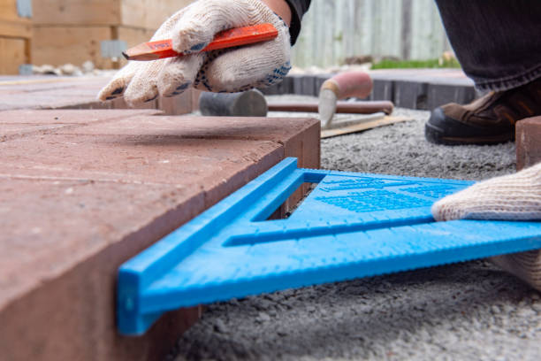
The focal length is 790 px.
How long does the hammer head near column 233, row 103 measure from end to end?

Roughly 10.6 cm at its longest.

